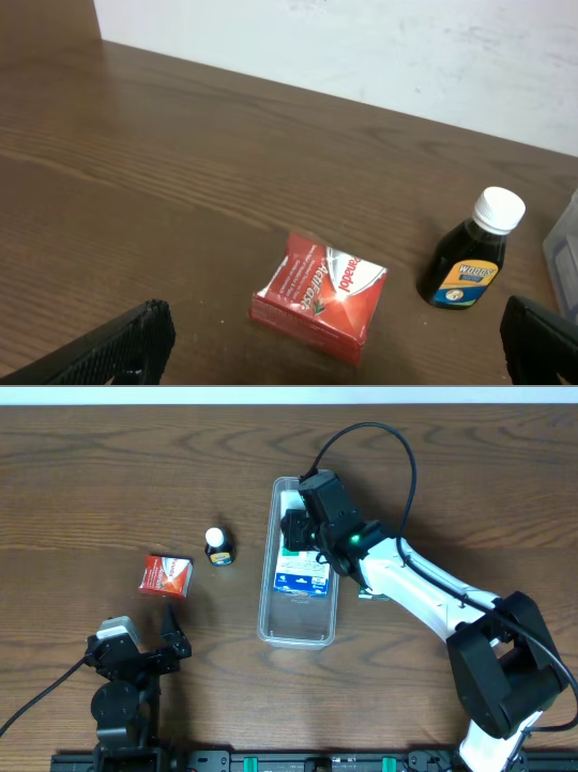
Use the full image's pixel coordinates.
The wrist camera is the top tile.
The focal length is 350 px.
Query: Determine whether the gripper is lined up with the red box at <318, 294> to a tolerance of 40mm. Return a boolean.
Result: False
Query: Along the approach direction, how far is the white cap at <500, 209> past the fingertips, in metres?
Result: Roughly 0.134m
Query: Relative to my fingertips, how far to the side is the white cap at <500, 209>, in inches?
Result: 4.6in right
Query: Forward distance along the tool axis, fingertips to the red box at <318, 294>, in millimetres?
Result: Roughly 119mm
